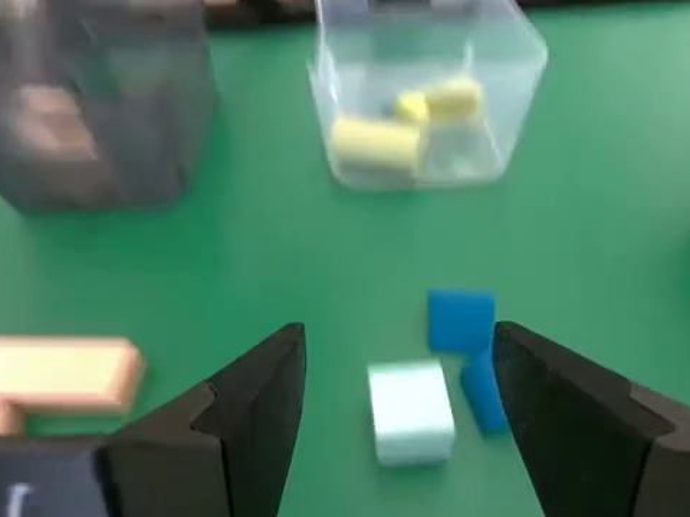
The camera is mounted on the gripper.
Say how far the mint cube near (410, 410) is from the point at (72, 366). Give it in mm. 158 mm
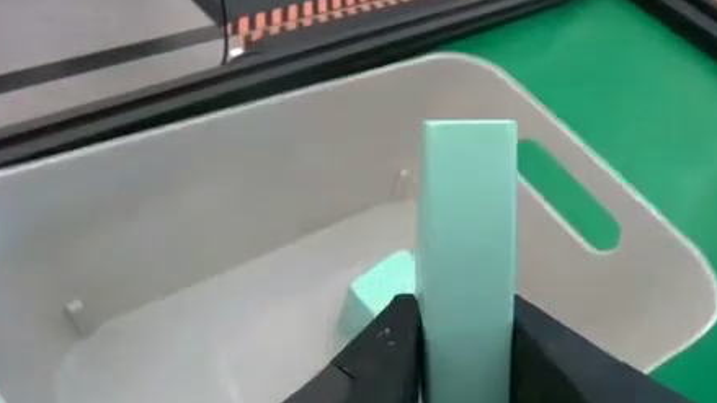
Say how far the white bin near (206, 327) is from the mint green bar near (466, 284). Give it in mm. 145 mm
